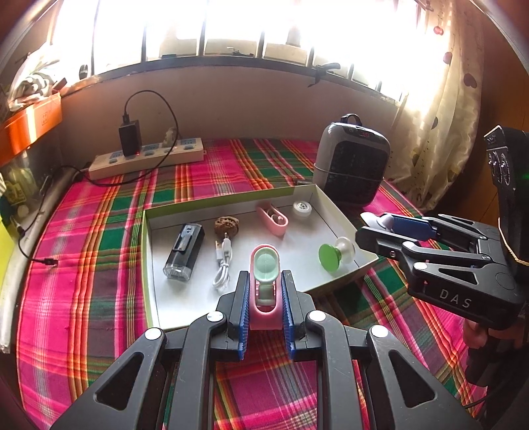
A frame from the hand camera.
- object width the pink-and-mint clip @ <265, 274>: 1.7 cm
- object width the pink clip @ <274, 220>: 2.6 cm
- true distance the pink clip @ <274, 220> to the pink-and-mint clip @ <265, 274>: 16.1 cm
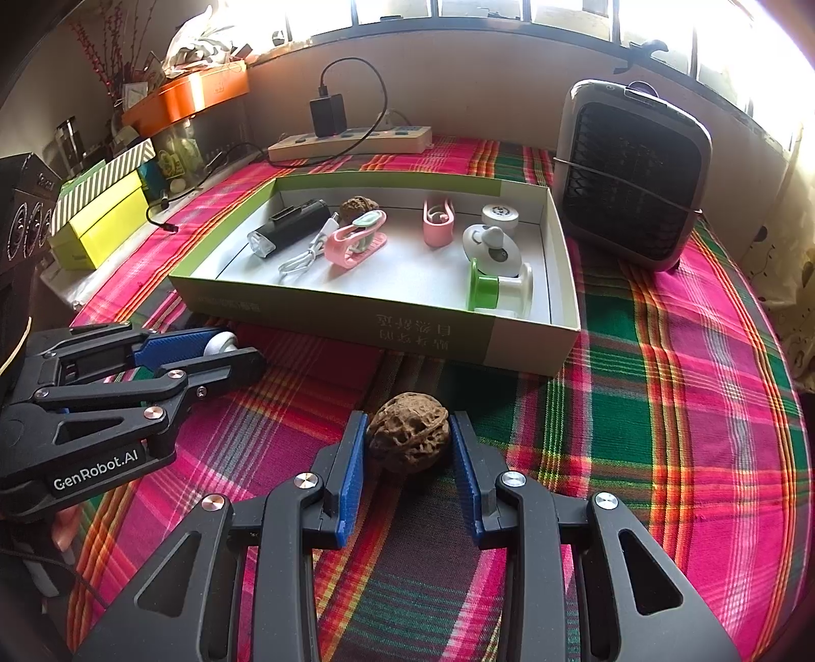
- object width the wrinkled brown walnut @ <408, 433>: 2.7 cm
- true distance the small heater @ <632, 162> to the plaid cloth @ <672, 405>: 15.4 cm
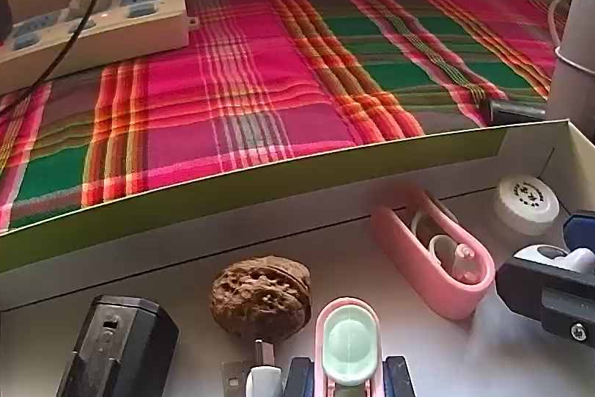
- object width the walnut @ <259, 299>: 2.8 cm
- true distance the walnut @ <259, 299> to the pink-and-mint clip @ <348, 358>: 2.9 cm
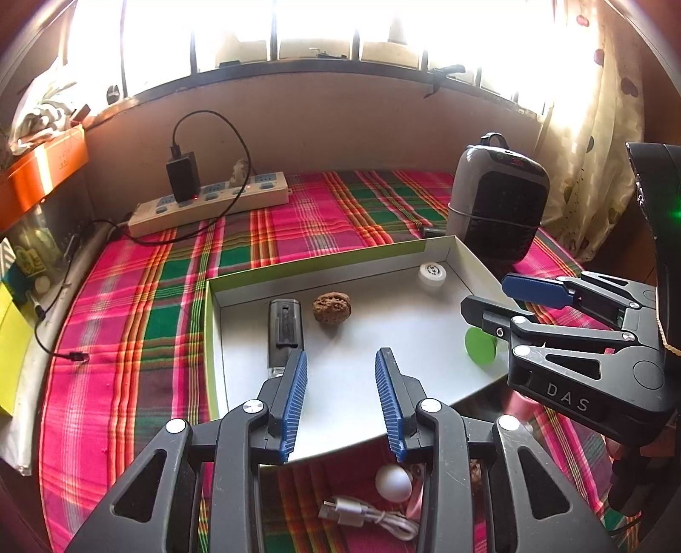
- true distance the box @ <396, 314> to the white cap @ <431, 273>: 5.2 cm
